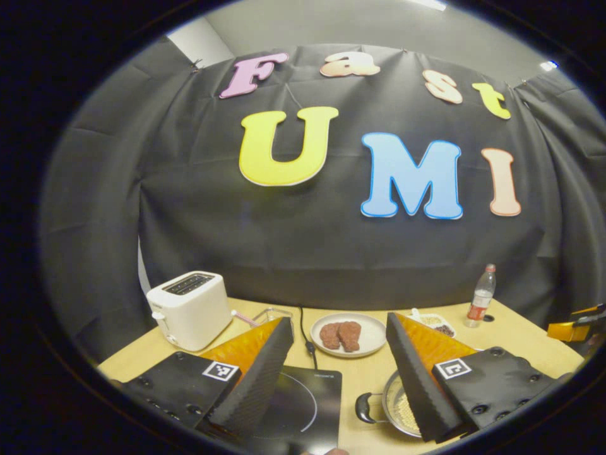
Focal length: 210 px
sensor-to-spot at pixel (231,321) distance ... 56.3 cm
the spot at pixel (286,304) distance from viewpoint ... 70.2 cm
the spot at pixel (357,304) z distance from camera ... 65.8 cm
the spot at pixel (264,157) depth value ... 65.5 cm
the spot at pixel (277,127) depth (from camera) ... 66.5 cm
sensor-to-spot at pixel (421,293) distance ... 60.3 cm
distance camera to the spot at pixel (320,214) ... 63.4 cm
